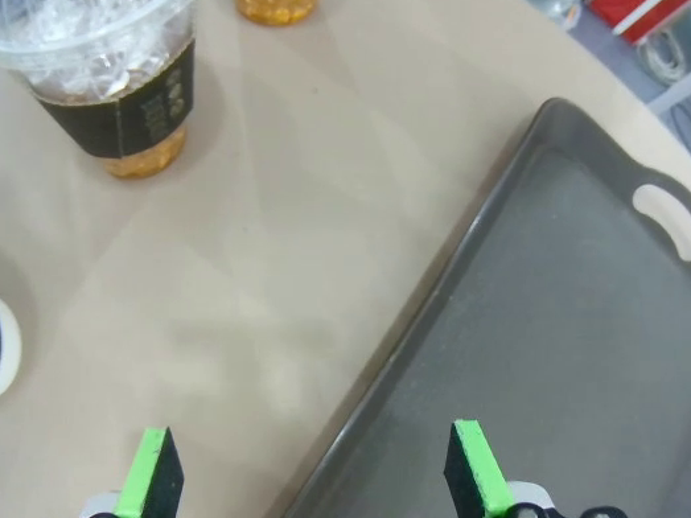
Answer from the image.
**is the spot at pixel (515,48) further away than 200 mm from cam**
Yes.

**Tell me the distance from the viewpoint to the spot at pixel (482,79). Tell me briefly.**
It's roughly 313 mm from the lens.

**If you stretched a string from the spot at pixel (172,226) straight to the spot at pixel (9,0), how long would it be? Tell me briefly.**
About 161 mm apart.

**Checking: how far is the spot at pixel (124,72) from the spot at pixel (130,56)? Tell me briefly.**
I'd say 8 mm.

**Nearer to camera: the spot at pixel (124,72), or the spot at pixel (172,226)? Tell me briefly.**
The spot at pixel (124,72) is nearer.

